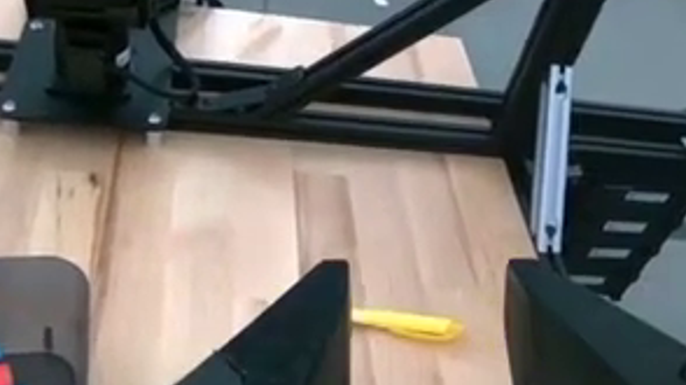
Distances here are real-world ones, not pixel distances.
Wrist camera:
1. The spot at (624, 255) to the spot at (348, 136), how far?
roughly 335 millimetres
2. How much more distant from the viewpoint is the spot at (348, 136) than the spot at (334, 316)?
roughly 566 millimetres
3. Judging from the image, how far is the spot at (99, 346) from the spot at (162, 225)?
roughly 107 millimetres
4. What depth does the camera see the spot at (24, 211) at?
roughly 538 millimetres
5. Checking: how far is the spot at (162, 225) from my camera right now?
roughly 553 millimetres
